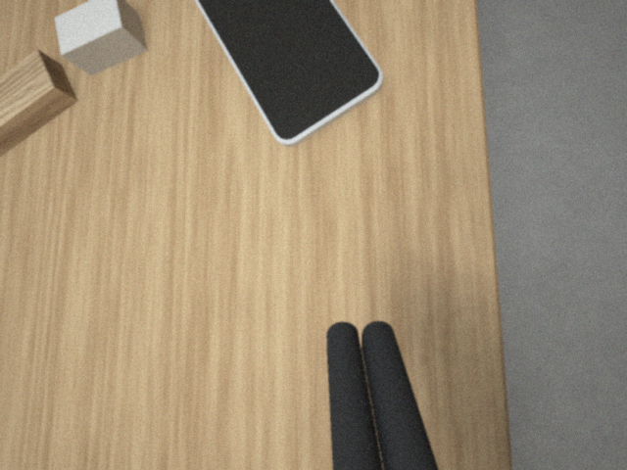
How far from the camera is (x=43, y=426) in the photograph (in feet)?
0.836

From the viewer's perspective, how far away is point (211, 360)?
0.236 m

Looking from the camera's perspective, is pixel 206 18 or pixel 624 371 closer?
pixel 206 18

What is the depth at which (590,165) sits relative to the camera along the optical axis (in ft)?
2.906

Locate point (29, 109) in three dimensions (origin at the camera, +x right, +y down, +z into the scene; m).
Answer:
(-0.194, -0.086, 0.271)

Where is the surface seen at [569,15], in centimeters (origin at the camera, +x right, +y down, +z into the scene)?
(60.7, -52.1, 94.2)

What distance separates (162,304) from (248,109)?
0.135m

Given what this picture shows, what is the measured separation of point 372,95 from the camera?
234mm

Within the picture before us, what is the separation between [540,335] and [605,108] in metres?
0.531

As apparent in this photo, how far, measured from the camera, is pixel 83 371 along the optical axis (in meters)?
0.254

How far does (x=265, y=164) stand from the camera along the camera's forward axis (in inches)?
9.69

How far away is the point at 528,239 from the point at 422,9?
790 millimetres

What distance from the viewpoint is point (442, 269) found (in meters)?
0.214

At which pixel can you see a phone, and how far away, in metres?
(295, 61), 0.243 metres

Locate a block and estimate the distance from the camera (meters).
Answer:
(100, 34), 0.255 meters

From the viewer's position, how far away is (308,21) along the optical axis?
0.245 metres

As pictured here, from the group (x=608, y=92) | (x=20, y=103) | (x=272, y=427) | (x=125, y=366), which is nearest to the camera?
(x=272, y=427)

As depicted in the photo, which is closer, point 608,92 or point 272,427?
point 272,427

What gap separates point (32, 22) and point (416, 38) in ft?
0.955
